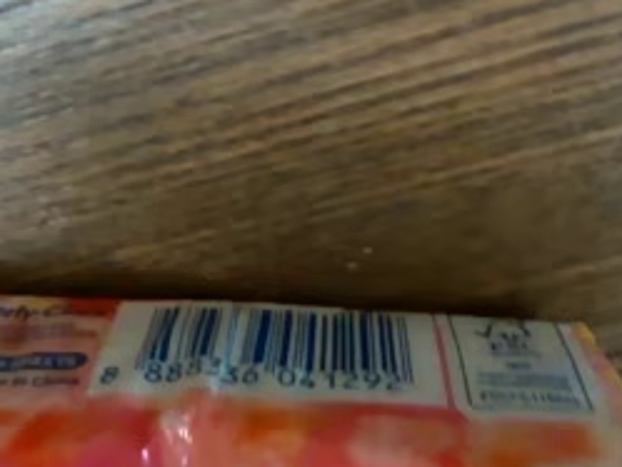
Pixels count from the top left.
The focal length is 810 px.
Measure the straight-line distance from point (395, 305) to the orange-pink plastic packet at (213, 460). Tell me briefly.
approx 3.1 cm
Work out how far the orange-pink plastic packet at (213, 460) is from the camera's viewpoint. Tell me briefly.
Roughly 6.6 cm from the viewpoint.
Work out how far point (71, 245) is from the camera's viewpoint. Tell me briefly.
Looks like 8.9 cm.
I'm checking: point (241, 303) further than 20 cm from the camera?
no
